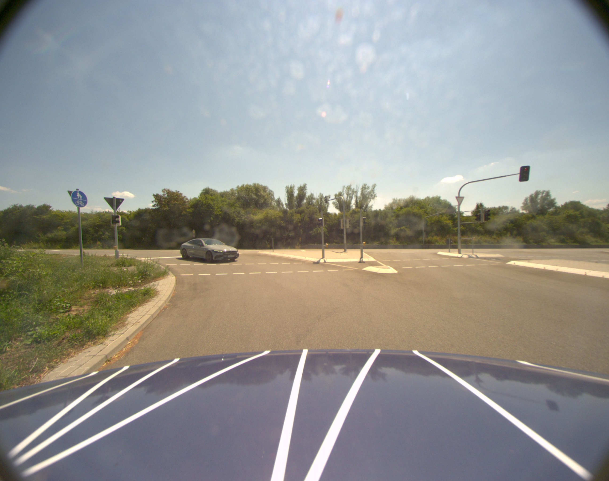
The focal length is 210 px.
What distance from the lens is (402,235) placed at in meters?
42.4

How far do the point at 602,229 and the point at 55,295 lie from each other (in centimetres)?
9055

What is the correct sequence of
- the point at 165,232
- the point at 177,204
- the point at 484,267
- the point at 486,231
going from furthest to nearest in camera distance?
the point at 486,231, the point at 165,232, the point at 177,204, the point at 484,267

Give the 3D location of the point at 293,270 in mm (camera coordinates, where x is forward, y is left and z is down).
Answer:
(10919, 613, 1389)

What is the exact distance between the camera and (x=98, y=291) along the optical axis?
21.4 ft

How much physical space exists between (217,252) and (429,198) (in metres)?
62.8

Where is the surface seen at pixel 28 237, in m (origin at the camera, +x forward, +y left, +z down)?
(37.91, 49.22, -0.89)

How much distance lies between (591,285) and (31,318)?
1391 cm

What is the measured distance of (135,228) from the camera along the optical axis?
39067mm

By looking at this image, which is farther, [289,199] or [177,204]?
[289,199]

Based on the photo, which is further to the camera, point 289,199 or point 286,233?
point 289,199

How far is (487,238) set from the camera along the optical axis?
4291 cm

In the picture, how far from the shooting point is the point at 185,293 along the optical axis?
22.1 feet

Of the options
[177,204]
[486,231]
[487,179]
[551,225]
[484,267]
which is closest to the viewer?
[484,267]

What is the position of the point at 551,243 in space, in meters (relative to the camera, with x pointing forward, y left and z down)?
(43.81, -50.42, 0.14)

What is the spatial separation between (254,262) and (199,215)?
2933 centimetres

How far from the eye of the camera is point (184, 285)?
781 cm

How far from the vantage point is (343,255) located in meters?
16.6

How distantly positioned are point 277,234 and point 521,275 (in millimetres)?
34372

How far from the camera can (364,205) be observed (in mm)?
49762

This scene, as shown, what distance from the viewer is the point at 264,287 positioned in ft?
24.3

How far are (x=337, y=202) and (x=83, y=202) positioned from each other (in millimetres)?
49082

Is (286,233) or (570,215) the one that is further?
(570,215)
